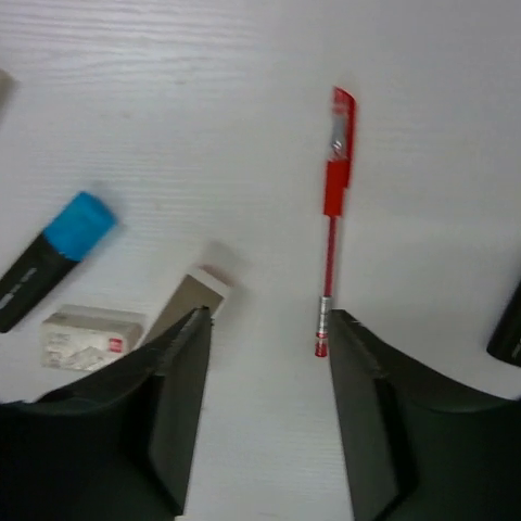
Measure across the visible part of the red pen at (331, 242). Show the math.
Real span ≈ 14.8 cm
Endpoints: (320, 356), (346, 92)
Span in the image = sqrt((346 - 320)^2 + (356 - 92)^2) = 265 px
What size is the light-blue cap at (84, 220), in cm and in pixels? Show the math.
Real span ≈ 3.6 cm
Endpoints: (58, 250), (101, 202)
Span in the image = sqrt((101 - 58)^2 + (250 - 202)^2) = 64 px
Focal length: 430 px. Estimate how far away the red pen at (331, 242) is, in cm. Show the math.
Distance = focal length * real span / span in the image = 430 * 14.8 / 265 = 24.0 cm
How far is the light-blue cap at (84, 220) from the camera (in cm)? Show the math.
Distance = focal length * real span / span in the image = 430 * 3.6 / 64 = 24.2 cm
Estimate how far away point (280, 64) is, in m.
0.220
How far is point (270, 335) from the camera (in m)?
0.256
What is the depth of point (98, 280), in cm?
25.5
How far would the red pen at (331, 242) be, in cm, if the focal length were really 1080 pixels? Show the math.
Distance = focal length * real span / span in the image = 1080 * 14.8 / 265 = 60.3 cm
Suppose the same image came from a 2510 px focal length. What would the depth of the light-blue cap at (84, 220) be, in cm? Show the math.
Distance = focal length * real span / span in the image = 2510 * 3.6 / 64 = 141.2 cm
